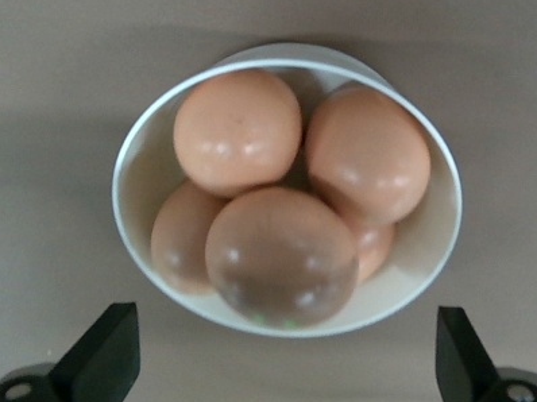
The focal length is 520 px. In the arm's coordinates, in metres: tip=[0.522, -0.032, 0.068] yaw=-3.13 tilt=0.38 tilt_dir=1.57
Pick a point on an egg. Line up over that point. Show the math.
Egg: at (238, 123)
Where the gripper would land: (292, 318)
Offset right in the picture ~ -0.015 m
Offset up in the picture ~ 0.056 m
Picture right, in the arm's axes = (cos(yaw), sin(yaw)) = (cos(-3.13), sin(-3.13)) = (-1.000, -0.012)
Picture up, in the arm's axes = (-sin(yaw), cos(yaw)) = (0.012, -1.000)
Move = offset right * picture right + offset up * picture up = -0.015 * (-1.000, -0.012) + 0.056 * (0.012, -1.000) = (0.016, -0.056) m
Goal = tip + move = (0.522, -0.032) + (0.016, -0.056) = (0.538, -0.088) m
Length of the move = sqrt(0.016**2 + (-0.056)**2) = 0.058 m
Lined up already (within 0.02 m)? 0.058 >= 0.02, so no
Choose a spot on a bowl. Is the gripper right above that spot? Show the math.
Bowl: at (149, 173)
Where the gripper would land: (292, 318)
Offset right in the picture ~ -0.054 m
Offset up in the picture ~ 0.025 m
Picture right, in the arm's axes = (cos(yaw), sin(yaw)) = (cos(-3.13), sin(-3.13)) = (-1.000, -0.012)
Picture up, in the arm's axes = (-sin(yaw), cos(yaw)) = (0.012, -1.000)
Move = offset right * picture right + offset up * picture up = -0.054 * (-1.000, -0.012) + 0.025 * (0.012, -1.000) = (0.054, -0.024) m
Goal = tip + move = (0.522, -0.032) + (0.054, -0.024) = (0.576, -0.056) m
Length of the move = sqrt(0.054**2 + (-0.024)**2) = 0.059 m
Lined up (within 0.02 m)? 0.059 >= 0.02, so no
